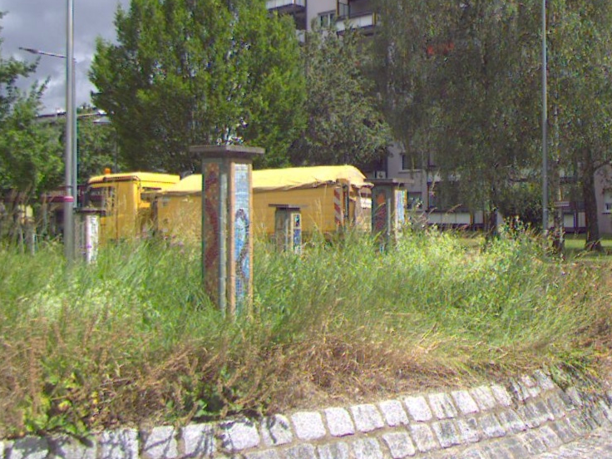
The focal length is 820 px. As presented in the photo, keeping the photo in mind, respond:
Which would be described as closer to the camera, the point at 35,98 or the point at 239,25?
the point at 239,25

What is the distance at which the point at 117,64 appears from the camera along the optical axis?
939 inches

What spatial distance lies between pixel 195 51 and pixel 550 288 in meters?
17.8

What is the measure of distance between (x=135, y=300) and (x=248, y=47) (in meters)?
21.7

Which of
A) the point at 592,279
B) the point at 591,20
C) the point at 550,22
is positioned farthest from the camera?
the point at 591,20

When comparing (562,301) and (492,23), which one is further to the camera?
(492,23)

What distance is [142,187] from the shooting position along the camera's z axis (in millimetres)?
20107

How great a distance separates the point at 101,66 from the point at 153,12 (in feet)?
7.39

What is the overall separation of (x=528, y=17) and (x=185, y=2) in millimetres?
10148

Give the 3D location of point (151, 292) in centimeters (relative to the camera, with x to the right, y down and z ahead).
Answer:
(-93, 36, 513)

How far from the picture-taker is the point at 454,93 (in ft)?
88.4

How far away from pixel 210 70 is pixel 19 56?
2937 cm

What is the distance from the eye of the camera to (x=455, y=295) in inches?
257

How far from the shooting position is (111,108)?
79.4 ft

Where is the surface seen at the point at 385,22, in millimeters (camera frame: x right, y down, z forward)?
(2957, -7348, 29700)

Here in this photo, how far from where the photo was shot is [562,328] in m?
5.87

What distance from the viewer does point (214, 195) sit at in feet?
19.9

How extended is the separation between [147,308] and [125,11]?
21417 millimetres

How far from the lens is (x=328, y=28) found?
2495 inches

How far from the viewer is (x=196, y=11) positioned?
76.6 feet

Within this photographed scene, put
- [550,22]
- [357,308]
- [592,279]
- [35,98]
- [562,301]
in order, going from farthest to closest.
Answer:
[35,98] → [550,22] → [592,279] → [562,301] → [357,308]

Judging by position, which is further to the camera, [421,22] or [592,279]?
[421,22]

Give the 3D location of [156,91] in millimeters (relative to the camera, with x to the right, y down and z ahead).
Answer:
(-4153, -3735, 23360)
